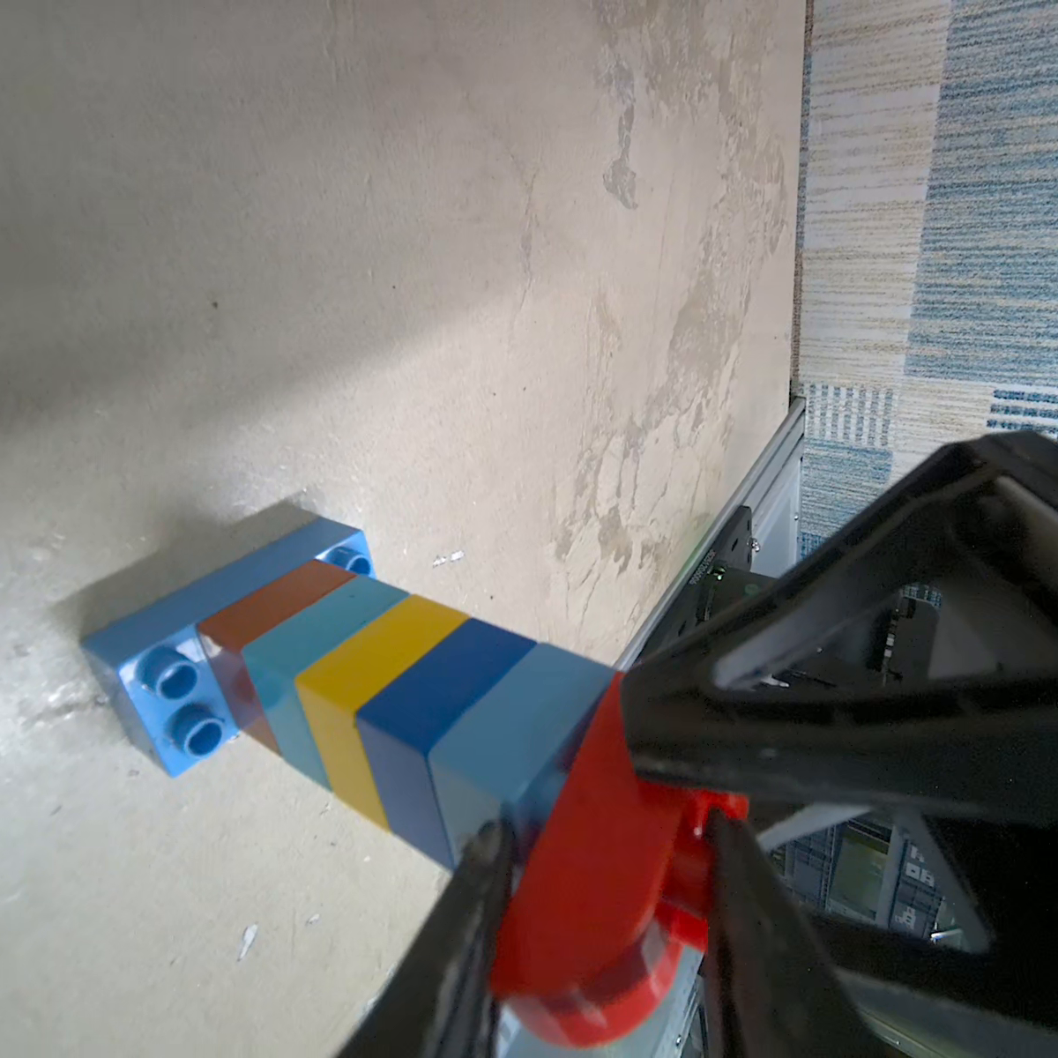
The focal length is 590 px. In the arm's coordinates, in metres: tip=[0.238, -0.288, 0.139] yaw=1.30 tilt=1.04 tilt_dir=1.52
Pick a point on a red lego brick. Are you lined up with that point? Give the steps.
Red lego brick: pixel (585, 917)
Spot straight below the gripper: (617, 848)
Error right in the image: about -0.014 m
Error up in the image: about 0.002 m
Image right, in the arm's axes = (cos(yaw), sin(yaw)) = (cos(1.30), sin(1.30)) = (0.267, 0.964)
Image up, in the arm's axes = (-sin(yaw), cos(yaw)) = (-0.964, 0.267)
Move = error right * image right + error up * image up = -0.014 * (0.267, 0.964) + 0.002 * (-0.964, 0.267) = (-0.006, -0.013) m
New position = tip + move = (0.238, -0.288) + (-0.006, -0.013) = (0.232, -0.301) m
Length of the move = sqrt((-0.006)^2 + (-0.013)^2) = 0.014 m
Lined up (within 0.02 m)? 0.014 < 0.02, so yes
